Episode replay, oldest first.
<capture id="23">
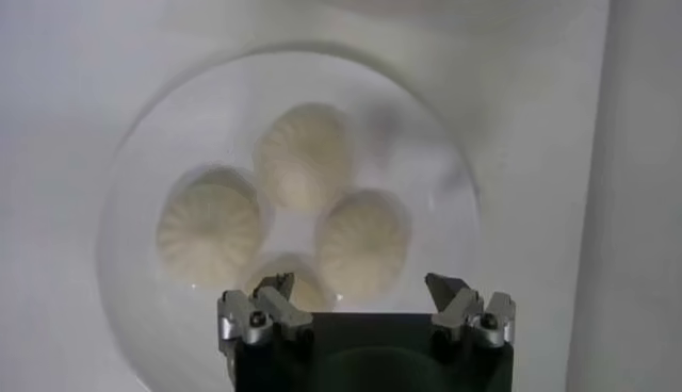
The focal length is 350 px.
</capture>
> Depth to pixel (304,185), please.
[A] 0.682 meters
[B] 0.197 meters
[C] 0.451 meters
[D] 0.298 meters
[D] 0.298 meters
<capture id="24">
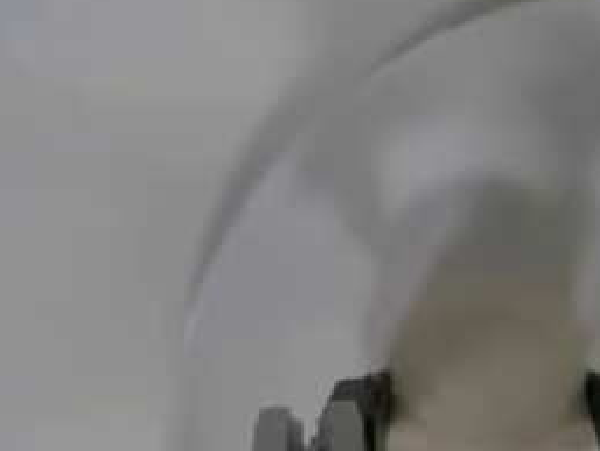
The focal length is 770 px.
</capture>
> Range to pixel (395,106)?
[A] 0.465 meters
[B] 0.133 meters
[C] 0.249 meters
[C] 0.249 meters
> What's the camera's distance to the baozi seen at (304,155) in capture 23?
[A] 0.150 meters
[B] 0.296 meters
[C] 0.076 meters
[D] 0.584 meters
[B] 0.296 meters
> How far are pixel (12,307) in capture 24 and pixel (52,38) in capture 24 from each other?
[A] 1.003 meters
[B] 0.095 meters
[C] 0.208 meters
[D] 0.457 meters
[B] 0.095 meters
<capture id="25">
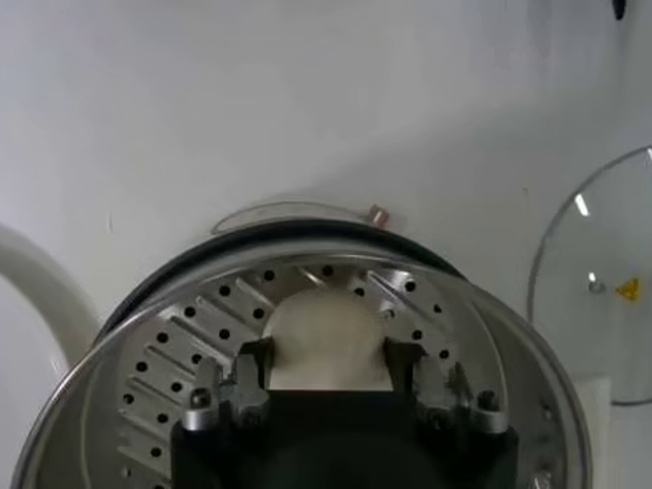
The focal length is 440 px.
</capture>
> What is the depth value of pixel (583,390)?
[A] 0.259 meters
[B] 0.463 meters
[A] 0.259 meters
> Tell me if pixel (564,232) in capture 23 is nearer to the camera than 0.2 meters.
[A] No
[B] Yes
[A] No
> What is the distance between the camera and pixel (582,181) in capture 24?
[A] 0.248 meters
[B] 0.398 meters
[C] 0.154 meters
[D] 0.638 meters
[A] 0.248 meters
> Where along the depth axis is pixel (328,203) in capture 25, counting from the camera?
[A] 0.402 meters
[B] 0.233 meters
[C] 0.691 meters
[A] 0.402 meters
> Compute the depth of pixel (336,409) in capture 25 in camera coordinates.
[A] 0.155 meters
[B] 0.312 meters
[A] 0.155 meters
